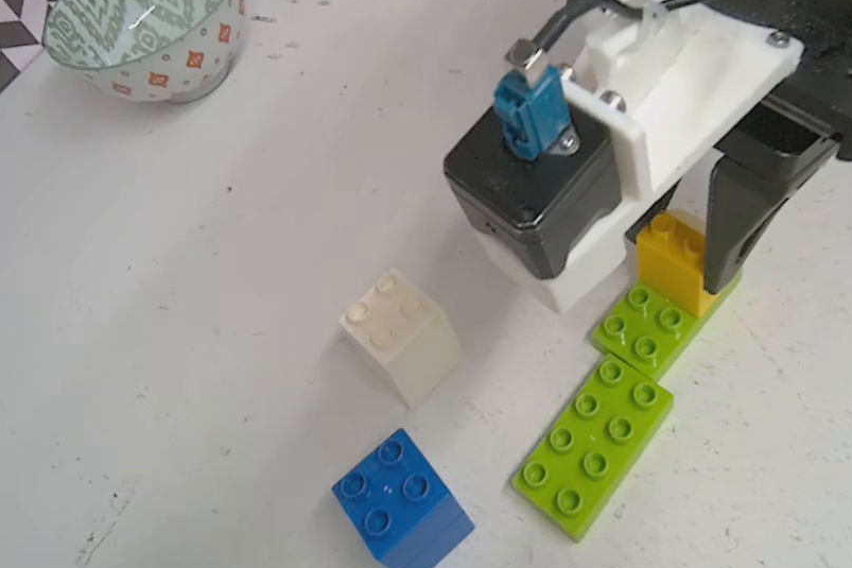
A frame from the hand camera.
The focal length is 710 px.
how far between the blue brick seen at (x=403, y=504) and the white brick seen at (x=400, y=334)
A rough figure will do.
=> 6 cm
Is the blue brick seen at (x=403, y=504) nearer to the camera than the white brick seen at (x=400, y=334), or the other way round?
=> the blue brick
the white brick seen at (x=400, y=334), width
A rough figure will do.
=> 3 cm
